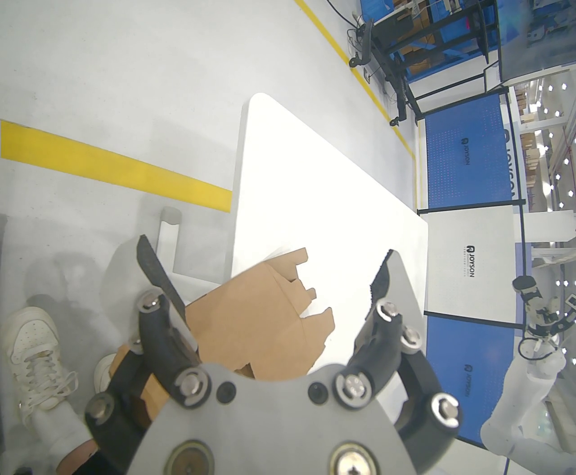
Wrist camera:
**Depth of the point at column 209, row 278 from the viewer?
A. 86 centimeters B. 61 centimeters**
A. 86 centimeters

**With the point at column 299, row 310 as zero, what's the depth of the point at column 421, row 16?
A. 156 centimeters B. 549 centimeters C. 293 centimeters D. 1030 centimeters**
A. 156 centimeters

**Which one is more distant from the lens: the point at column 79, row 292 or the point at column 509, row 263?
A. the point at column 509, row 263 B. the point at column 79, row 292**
A. the point at column 509, row 263

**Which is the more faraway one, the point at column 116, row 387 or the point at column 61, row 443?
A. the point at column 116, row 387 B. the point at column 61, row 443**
B. the point at column 61, row 443

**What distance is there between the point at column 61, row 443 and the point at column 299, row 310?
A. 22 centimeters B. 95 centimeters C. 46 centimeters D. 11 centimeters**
C. 46 centimeters

